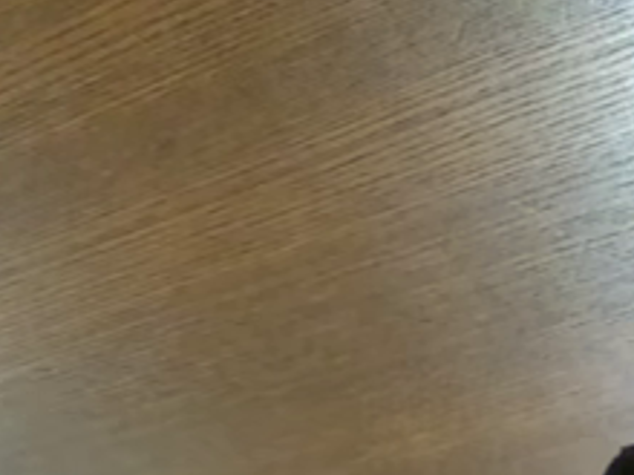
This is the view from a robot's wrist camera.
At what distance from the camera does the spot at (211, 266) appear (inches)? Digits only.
9.4
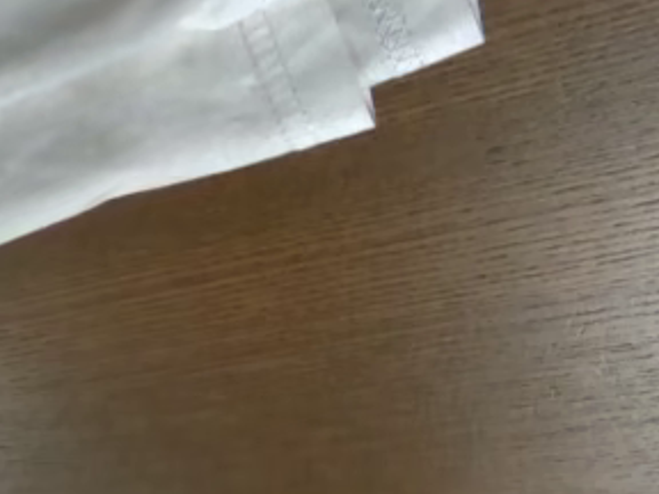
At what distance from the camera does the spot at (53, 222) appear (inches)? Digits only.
7.9
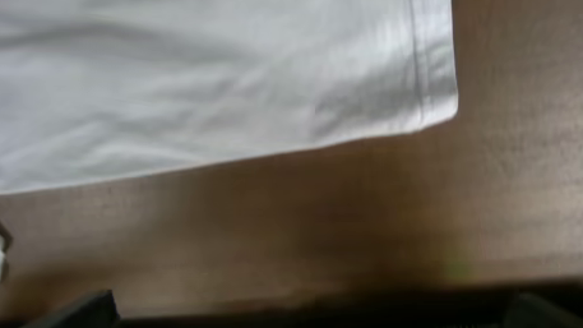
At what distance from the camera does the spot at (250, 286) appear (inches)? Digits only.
13.4
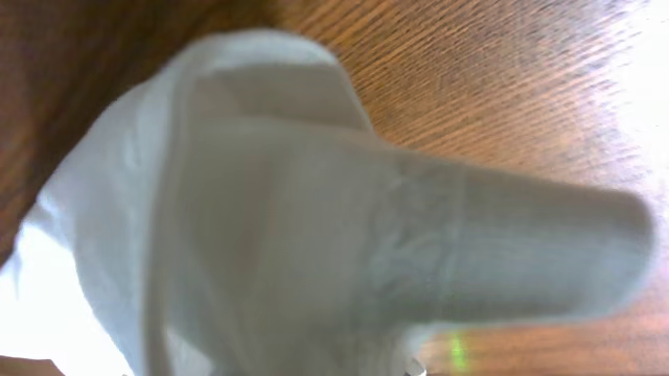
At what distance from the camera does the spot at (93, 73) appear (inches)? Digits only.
5.4
